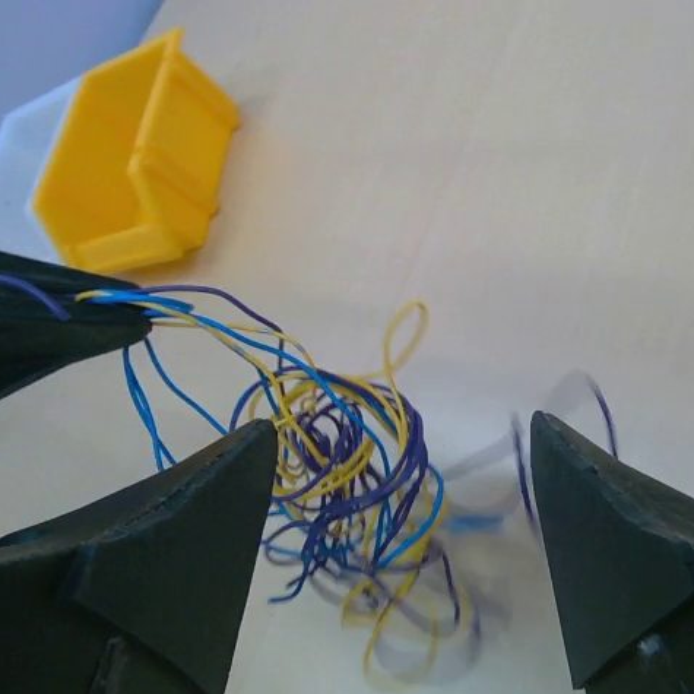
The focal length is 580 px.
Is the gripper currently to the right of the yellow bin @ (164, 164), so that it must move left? Yes
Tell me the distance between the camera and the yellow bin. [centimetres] It's 40.6 centimeters away.
